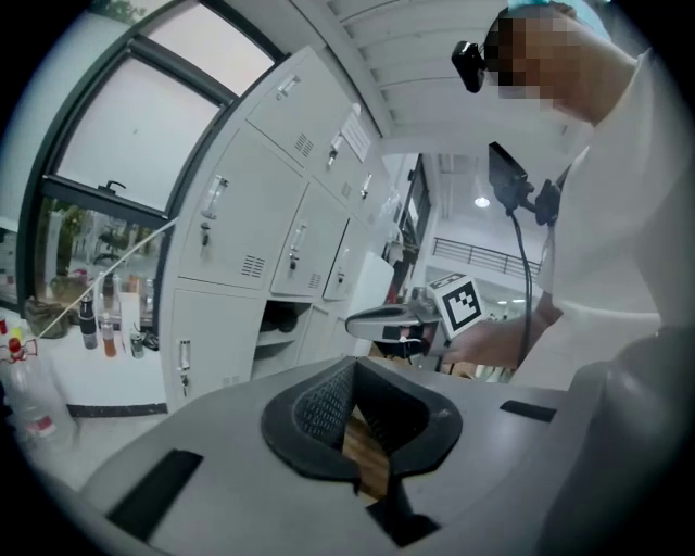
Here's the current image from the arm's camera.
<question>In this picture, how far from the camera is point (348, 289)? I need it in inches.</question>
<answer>In this image, the depth of point (348, 289) is roughly 38.3 inches.</answer>
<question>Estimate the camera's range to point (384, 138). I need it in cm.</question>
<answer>The distance from the camera to point (384, 138) is 154.4 centimeters.</answer>
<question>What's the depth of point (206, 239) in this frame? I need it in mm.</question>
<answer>The range from the camera to point (206, 239) is 320 millimeters.</answer>
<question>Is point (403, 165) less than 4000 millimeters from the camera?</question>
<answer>yes</answer>
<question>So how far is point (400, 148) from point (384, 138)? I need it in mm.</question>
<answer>The estimated distance from point (384, 138) to point (400, 148) is 216 millimeters.</answer>
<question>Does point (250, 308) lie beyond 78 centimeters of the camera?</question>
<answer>no</answer>
